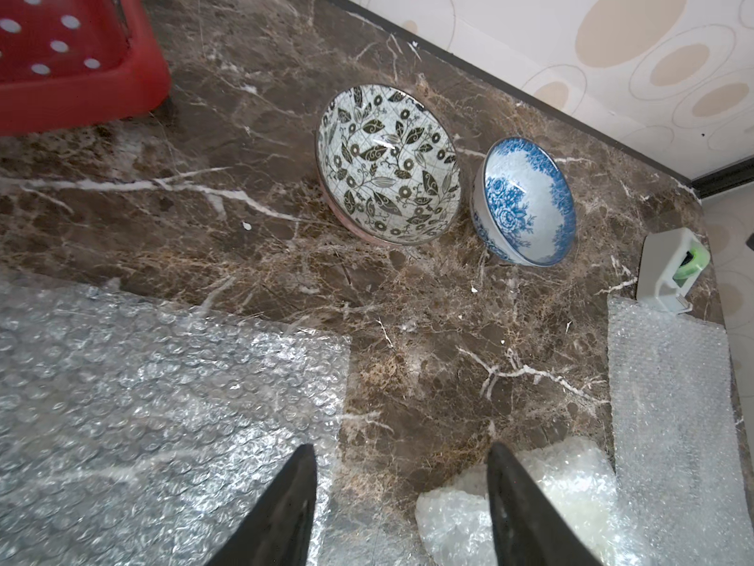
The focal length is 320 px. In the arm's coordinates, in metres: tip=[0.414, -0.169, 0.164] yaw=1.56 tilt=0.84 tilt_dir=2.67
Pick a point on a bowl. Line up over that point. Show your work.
Bowl: pixel (387, 160)
Where the gripper would land: (305, 411)
Offset right in the picture: about 0.050 m
Offset up in the picture: about 0.192 m
Picture right, in the arm's axes = (cos(yaw), sin(yaw)) = (cos(1.56), sin(1.56)) = (0.011, 1.000)
Picture up, in the arm's axes = (-sin(yaw), cos(yaw)) = (-1.000, 0.011)
Move = offset right * picture right + offset up * picture up = 0.050 * (0.011, 1.000) + 0.192 * (-1.000, 0.011) = (-0.191, 0.052) m
Target = tip + move = (0.414, -0.169) + (-0.191, 0.052) = (0.223, -0.117) m
Distance to move = sqrt((-0.191)^2 + 0.052^2) = 0.198 m
Lined up already (within 0.02 m)? 0.198 >= 0.02, so no
